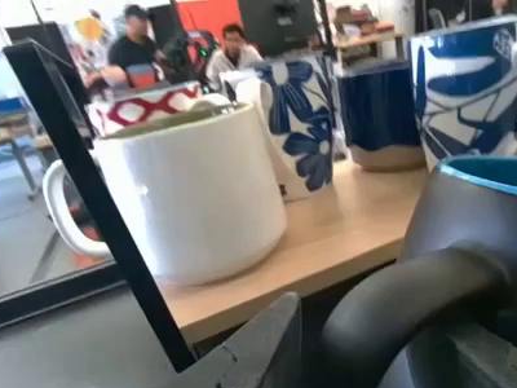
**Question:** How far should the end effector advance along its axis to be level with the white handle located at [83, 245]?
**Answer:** roughly 0.151 m

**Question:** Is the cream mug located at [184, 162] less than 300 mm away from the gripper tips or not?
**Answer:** yes

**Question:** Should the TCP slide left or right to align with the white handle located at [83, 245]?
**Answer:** left

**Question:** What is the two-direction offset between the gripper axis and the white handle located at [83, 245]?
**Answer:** 0.159 m left, 0.040 m down

